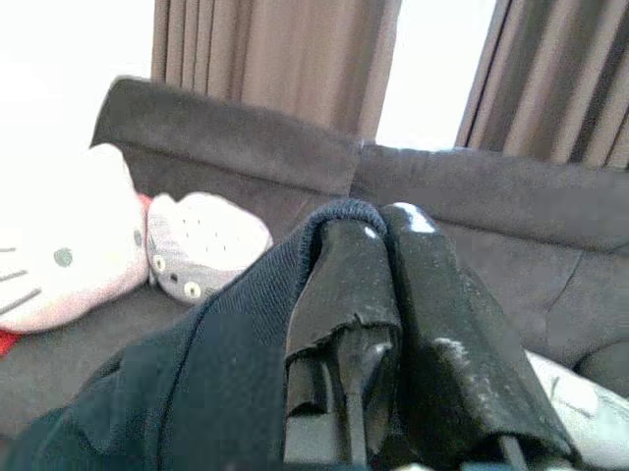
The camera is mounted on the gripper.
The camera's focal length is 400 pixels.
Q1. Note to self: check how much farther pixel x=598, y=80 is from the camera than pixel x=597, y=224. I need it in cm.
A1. 16.5

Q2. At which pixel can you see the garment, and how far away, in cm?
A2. x=227, y=363, 10.6 centimeters

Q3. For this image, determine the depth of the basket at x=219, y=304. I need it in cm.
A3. Not in frame

